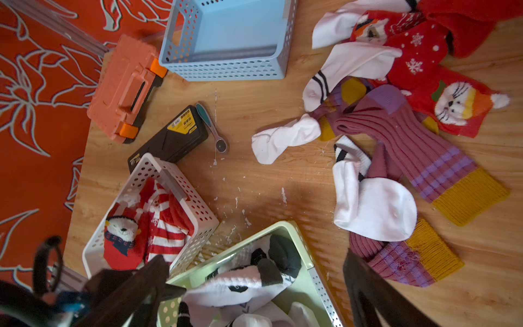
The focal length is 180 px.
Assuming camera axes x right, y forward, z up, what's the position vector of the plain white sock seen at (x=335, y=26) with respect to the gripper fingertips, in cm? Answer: (13.5, 21.7, 26.2)
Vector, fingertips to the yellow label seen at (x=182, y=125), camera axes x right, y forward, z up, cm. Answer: (-17.9, 35.0, 12.8)
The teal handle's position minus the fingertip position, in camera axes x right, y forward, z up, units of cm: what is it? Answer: (-13.6, 35.3, 16.4)
